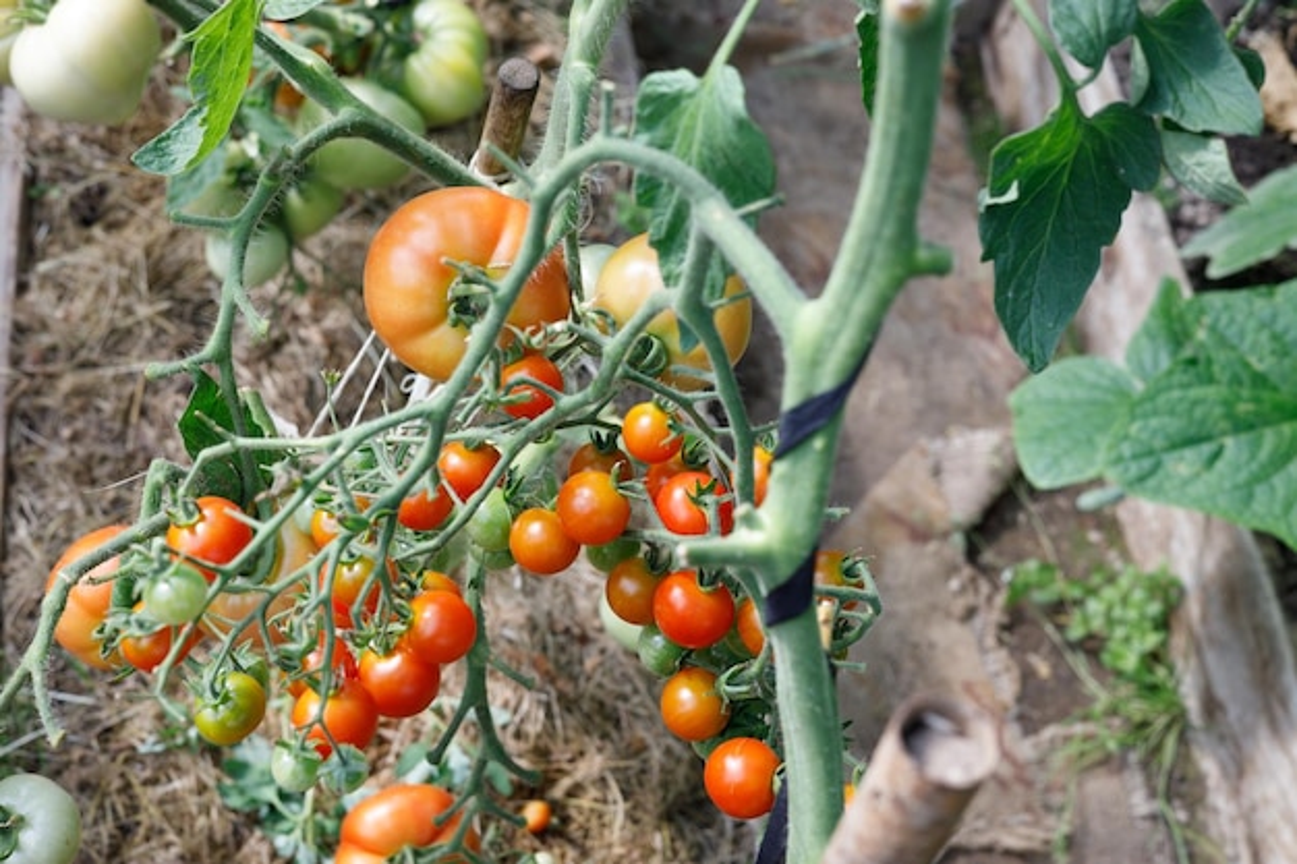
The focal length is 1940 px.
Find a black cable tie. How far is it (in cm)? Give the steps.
Pixel: (815, 413)
Edges: (775, 448), (867, 357)
Apparent span = √((867 - 775)² + (448 - 357)²) = 129 px
Real span ≈ 3.8 cm
Depth = focal length · real span / apparent span = 1940 · 3.8 / 129 = 57.1 cm
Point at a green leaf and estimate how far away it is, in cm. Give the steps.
Pixel: (1059, 216)
Edges: (1010, 340), (1113, 104)
Apparent span = √((1113 - 1010)² + (340 - 104)²) = 257 px
Real span ≈ 10.3 cm
Depth = focal length · real span / apparent span = 1940 · 10.3 / 257 = 77.8 cm
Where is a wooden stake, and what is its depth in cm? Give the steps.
Pixel: (506, 117)
Edges: (485, 177), (525, 61)
Apparent span = √((525 - 485)² + (177 - 61)²) = 123 px
Real span ≈ 5.5 cm
Depth = focal length · real span / apparent span = 1940 · 5.5 / 123 = 86.7 cm
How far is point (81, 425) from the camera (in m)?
1.09
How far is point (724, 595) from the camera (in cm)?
72.1
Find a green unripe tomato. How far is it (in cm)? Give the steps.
Pixel: (361, 152)
Edges: (328, 183), (398, 96)
Apparent span = √((398 - 328)² + (183 - 96)²) = 112 px
Real span ≈ 6.0 cm
Depth = focal length · real span / apparent span = 1940 · 6.0 / 112 = 103.9 cm
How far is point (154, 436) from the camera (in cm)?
108.7
